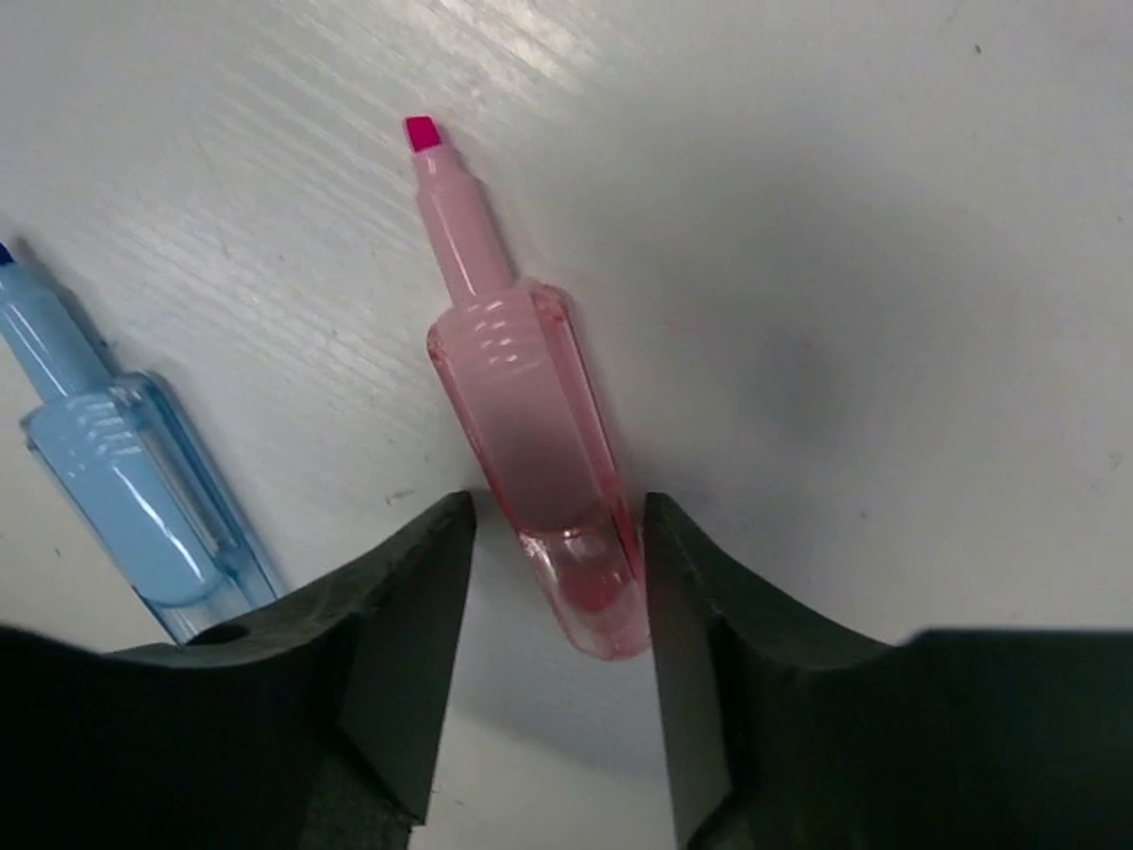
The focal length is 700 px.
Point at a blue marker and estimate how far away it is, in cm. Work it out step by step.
Pixel: (112, 434)
Opposite edges: (58, 480), (171, 397)
Size in the image = √((171 − 58)² + (480 − 397)²) = 140 px
Actual size ≈ 2.6 cm
Depth = focal length × actual size / size in the image = 700 × 2.6 / 140 = 13.0 cm
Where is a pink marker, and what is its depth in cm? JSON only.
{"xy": [505, 355], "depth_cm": 12.7}
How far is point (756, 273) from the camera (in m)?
0.130
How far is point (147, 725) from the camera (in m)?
0.044
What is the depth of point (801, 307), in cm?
13.2
